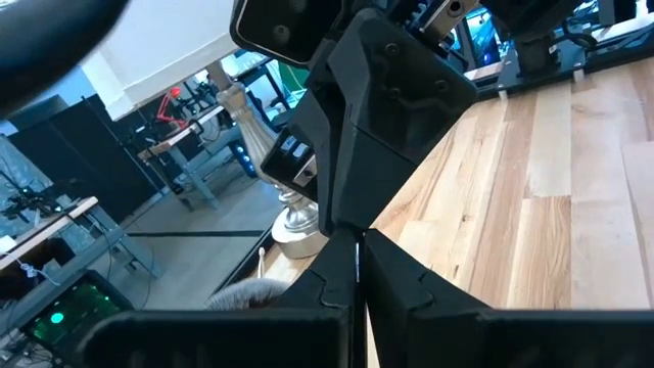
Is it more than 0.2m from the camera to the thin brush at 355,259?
No
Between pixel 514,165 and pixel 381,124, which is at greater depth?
pixel 514,165
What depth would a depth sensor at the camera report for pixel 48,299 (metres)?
2.277
